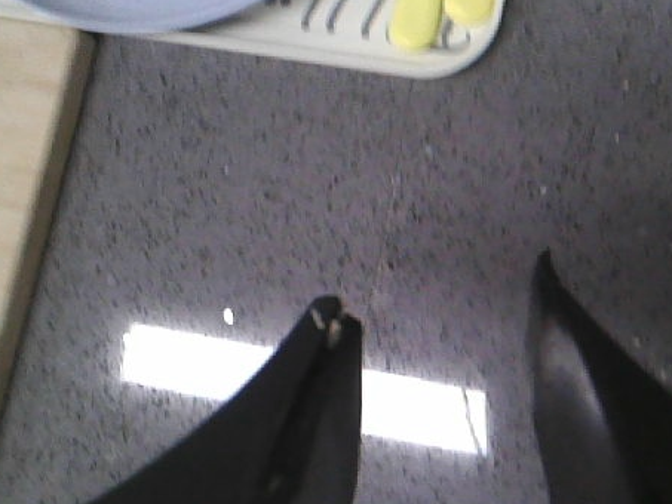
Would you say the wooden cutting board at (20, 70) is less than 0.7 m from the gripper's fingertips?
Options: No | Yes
Yes
